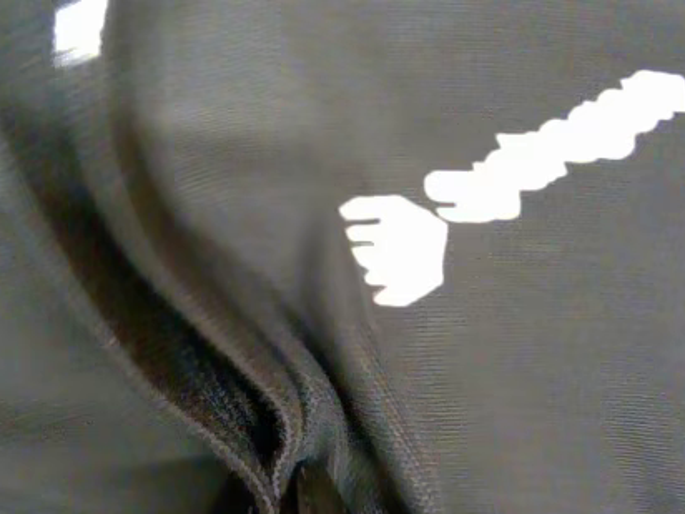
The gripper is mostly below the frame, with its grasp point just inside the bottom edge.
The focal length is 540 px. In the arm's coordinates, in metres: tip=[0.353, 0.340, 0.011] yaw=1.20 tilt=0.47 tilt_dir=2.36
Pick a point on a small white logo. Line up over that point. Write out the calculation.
Small white logo: pixel (401, 243)
Going straight down, the gripper lands at: (262, 472)
Gap right in the image ≈ 0.029 m
Gap up in the image ≈ 0.047 m
Image right, in the arm's axes = (cos(yaw), sin(yaw)) = (cos(1.20), sin(1.20)) = (0.362, 0.932)
Image up, in the arm's axes = (-sin(yaw), cos(yaw)) = (-0.932, 0.362)
Move = gap right × image right + gap up × image up = 0.029 × (0.362, 0.932) + 0.047 × (-0.932, 0.362) = (-0.033, 0.044) m
Goal = tip + move = (0.353, 0.340) + (-0.033, 0.044) = (0.320, 0.384) m
Distance to move = √((-0.033)² + 0.044²) = 0.055 m
Lined up before moving (within 0.02 m)? 0.055 ≥ 0.02, so no
